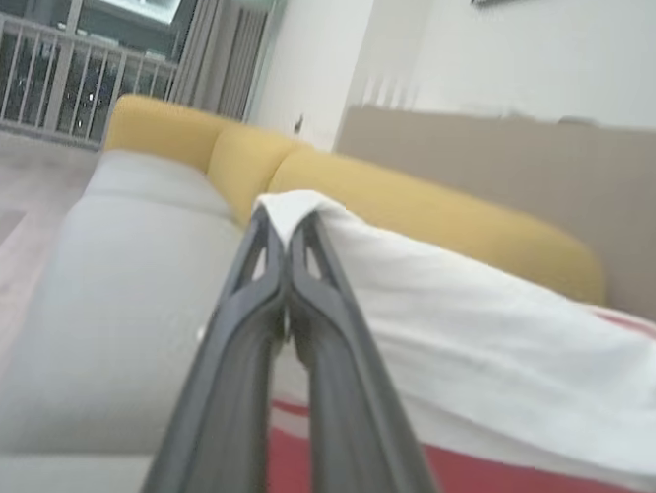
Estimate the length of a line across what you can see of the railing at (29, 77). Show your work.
Actual size ≈ 83.0 cm
Edges: (16, 129), (43, 25)
Apparent size = sqrt((43 - 16)^2 + (129 - 25)^2) = 107 px
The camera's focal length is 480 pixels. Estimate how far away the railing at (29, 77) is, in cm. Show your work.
Depth = focal length * actual size / apparent size = 480 * 83.0 / 107 = 372.3 cm
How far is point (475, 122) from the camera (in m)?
1.299
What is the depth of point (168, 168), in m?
2.509
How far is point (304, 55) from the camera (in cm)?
276.8
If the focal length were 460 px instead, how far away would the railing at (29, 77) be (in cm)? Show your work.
Depth = focal length * actual size / apparent size = 460 * 83.0 / 107 = 356.8 cm
